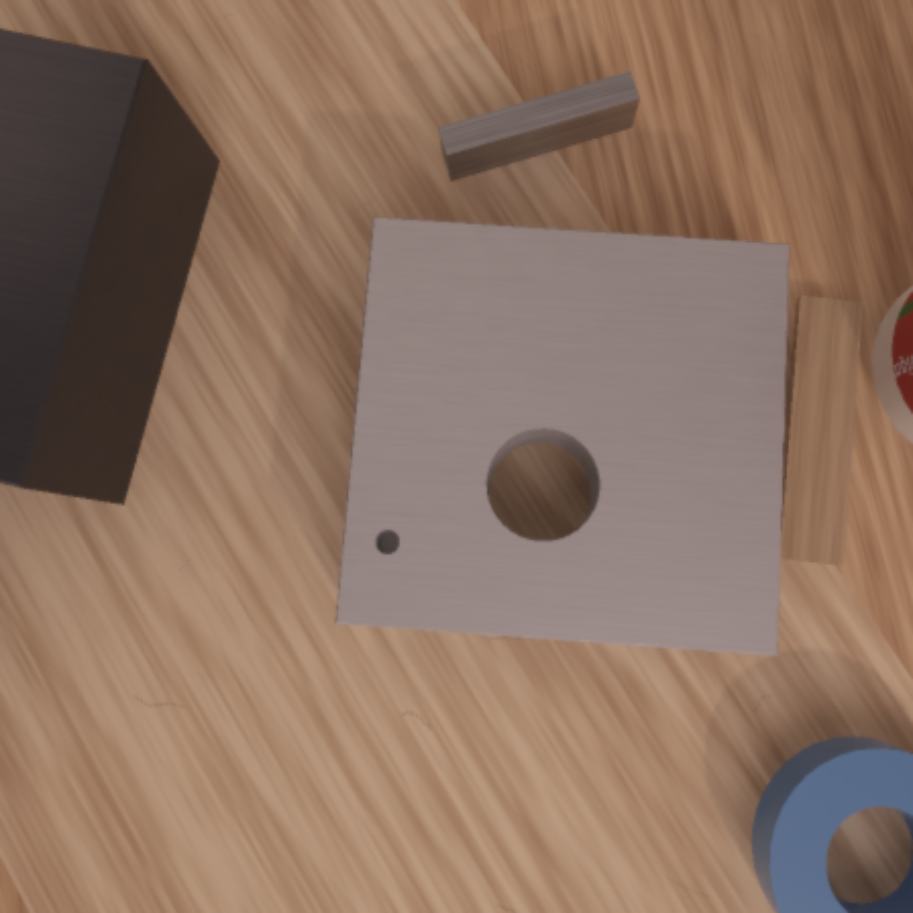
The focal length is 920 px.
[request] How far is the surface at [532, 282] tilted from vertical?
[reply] 90°
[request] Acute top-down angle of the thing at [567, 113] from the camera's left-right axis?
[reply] 17°
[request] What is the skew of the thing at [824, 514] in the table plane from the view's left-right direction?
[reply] 83°
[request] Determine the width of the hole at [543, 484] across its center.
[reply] 3 centimeters
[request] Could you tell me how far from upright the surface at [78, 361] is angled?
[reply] 0°
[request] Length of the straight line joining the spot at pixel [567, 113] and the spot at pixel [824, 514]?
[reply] 15 centimeters
